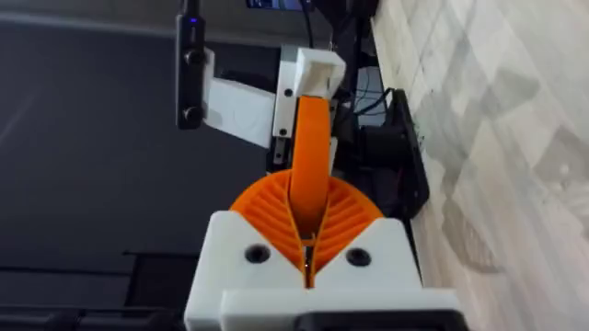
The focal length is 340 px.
the point at <135, 95> depth from viewpoint: 2.79 m.
the point at <174, 318>-the point at <145, 88> closer to camera: The point at <174, 318>.
the point at <74, 234> camera range: 2.15 m.
depth reading for the point at <72, 78>: 2.83 m.
viewer distance to the point at <539, 121>: 0.24 m.
the point at <117, 46> z distance from camera: 3.08 m.
est. distance the point at <117, 46> to the point at <174, 318>: 3.36 m.
